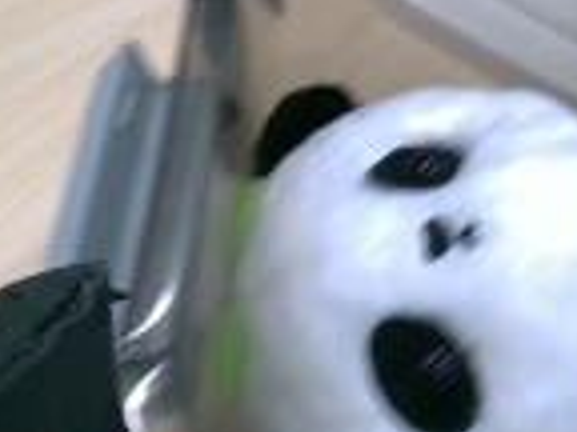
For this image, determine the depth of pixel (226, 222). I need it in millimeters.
198 millimeters.
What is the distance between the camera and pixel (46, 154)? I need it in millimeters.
341 millimeters.
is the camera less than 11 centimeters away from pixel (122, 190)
No.
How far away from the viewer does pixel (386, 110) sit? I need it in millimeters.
230 millimeters.
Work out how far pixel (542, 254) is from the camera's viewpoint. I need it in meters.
0.171 meters.
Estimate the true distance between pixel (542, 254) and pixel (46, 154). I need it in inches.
8.8 inches.
